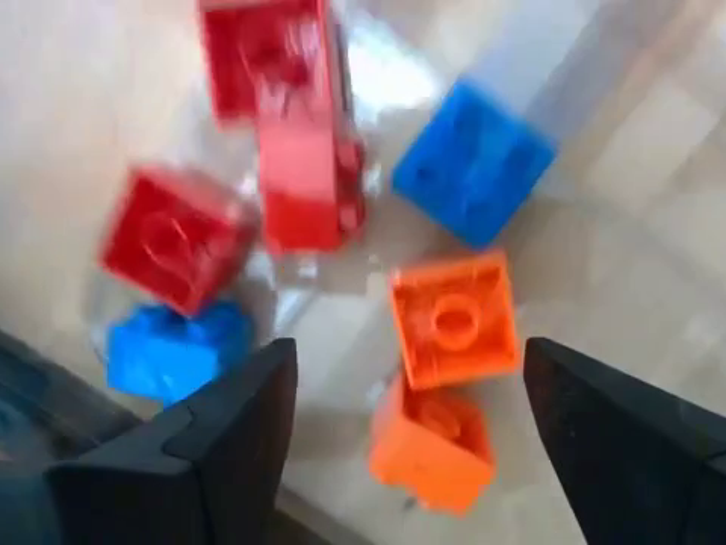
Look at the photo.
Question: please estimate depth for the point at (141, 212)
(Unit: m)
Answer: 0.135 metres

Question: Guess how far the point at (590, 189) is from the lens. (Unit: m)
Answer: 0.146 metres

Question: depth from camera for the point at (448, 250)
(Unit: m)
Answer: 0.155 metres

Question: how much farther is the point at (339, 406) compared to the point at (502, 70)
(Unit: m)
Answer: 0.031 metres

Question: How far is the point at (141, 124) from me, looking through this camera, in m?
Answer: 0.157 metres

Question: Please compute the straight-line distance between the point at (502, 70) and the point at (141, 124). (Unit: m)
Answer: 0.113 metres

